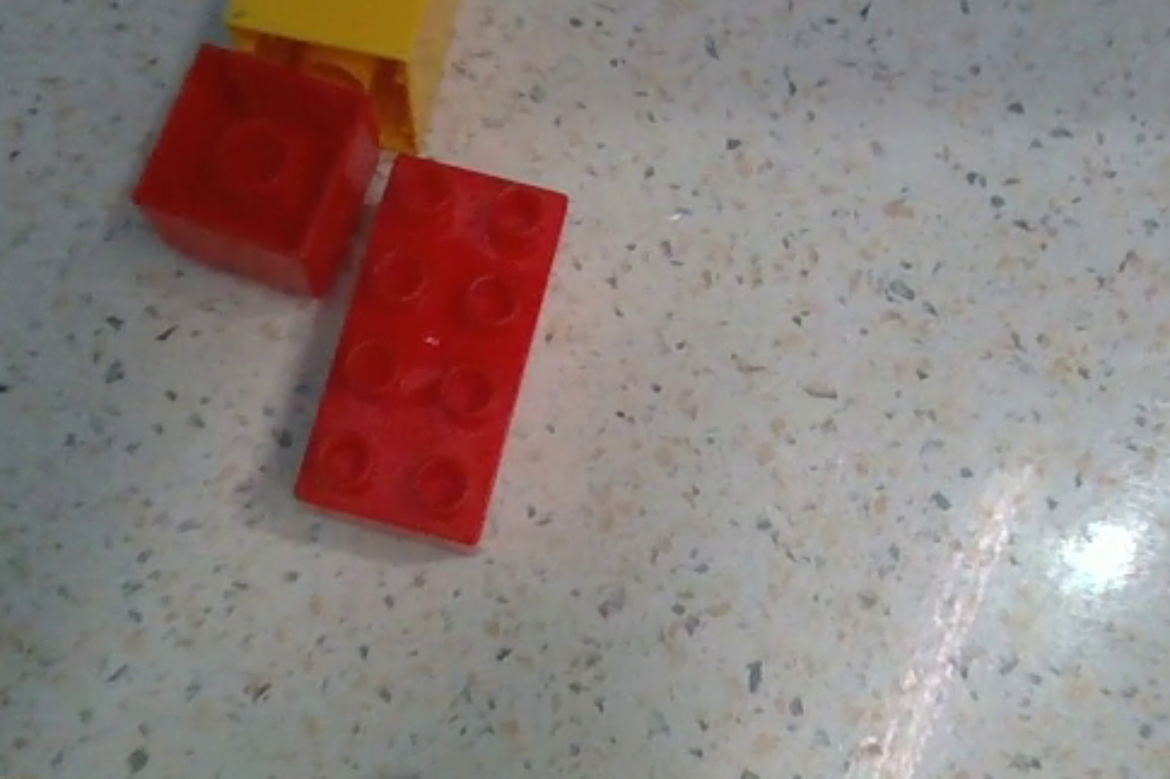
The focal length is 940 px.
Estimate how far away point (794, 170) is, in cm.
18.4
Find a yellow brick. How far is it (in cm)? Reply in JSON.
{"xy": [346, 3], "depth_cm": 15.4}
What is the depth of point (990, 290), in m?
0.18
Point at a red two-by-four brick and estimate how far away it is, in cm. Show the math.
Position in the image: (437, 350)
Endpoints: (385, 525), (479, 173)
Apparent size = √((479 - 385)² + (525 - 173)²) = 364 px
Actual size ≈ 6.3 cm
Depth = focal length · actual size / apparent size = 940 · 6.3 / 364 = 16.3 cm
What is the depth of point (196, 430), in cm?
17.4
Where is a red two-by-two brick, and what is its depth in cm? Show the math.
Position in the image: (254, 165)
Endpoints: (162, 131), (362, 201)
Apparent size = √((362 - 162)² + (201 - 131)²) = 212 px
Actual size ≈ 3.5 cm
Depth = focal length · actual size / apparent size = 940 · 3.5 / 212 = 15.5 cm
